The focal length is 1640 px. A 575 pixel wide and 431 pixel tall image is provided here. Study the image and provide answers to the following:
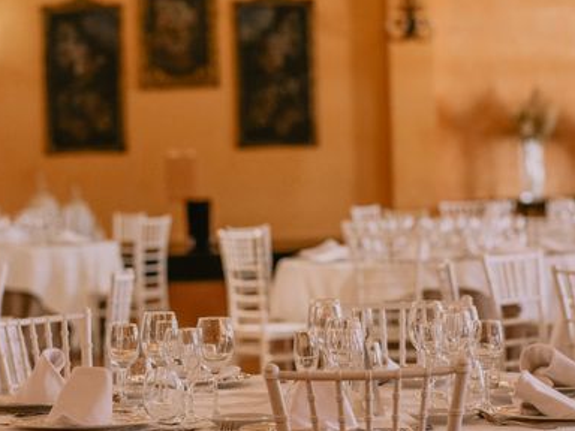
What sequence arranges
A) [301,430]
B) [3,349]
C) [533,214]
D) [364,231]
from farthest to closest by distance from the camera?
[533,214]
[364,231]
[3,349]
[301,430]

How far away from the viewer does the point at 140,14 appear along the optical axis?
1566cm

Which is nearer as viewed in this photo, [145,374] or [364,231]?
[145,374]

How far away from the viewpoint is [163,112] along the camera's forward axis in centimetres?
1571

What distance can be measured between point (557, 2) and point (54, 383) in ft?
40.1

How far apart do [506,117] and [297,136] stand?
6.60 feet

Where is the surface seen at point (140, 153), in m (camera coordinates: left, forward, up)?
(1.42, 15.73, 0.60)

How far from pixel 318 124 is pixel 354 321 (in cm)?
1165

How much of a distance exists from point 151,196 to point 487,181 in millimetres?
3209

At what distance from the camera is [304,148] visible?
51.6 ft

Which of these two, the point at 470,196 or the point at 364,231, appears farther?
the point at 470,196

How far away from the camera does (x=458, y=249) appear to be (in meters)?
10.3

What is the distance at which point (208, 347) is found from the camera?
411cm

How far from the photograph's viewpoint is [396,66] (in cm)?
1546

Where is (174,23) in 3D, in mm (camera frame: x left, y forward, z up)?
(1081, 15673, 1840)

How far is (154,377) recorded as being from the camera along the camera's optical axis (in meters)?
4.03

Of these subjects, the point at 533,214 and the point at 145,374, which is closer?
the point at 145,374

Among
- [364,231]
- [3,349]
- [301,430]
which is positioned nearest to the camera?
[301,430]

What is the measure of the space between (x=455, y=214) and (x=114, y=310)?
7.83 m

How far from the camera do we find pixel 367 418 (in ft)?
11.0

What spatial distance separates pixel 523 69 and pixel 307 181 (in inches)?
91.4

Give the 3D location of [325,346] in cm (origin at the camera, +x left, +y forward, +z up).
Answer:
(-10, 410, -33)

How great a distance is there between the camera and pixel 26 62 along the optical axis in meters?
15.7
